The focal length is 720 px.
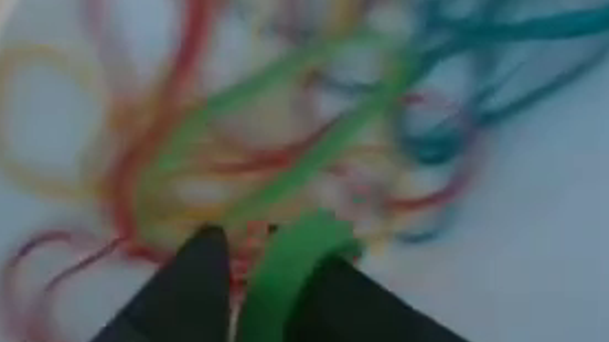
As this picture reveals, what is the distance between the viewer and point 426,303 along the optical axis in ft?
0.714

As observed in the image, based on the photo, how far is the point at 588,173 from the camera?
21.7 cm

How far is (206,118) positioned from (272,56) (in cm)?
2.4

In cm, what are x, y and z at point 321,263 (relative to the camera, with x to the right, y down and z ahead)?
(0.2, 1.1, 9.3)

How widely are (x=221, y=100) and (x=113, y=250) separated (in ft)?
0.172

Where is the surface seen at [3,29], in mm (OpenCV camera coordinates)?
(-77, -36, 172)

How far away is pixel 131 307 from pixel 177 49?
11.9 centimetres

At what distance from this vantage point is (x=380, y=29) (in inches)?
7.66

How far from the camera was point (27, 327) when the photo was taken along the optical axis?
0.200 m

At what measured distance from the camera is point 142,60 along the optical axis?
0.182 meters

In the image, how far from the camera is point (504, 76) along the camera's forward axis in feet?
0.672

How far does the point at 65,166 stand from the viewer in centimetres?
18.7

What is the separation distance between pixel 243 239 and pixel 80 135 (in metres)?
0.054

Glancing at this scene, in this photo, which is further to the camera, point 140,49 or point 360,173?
point 360,173

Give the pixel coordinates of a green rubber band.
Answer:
[270, 321]

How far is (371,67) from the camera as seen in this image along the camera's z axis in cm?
19.8

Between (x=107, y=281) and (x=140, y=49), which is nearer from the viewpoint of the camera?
(x=140, y=49)
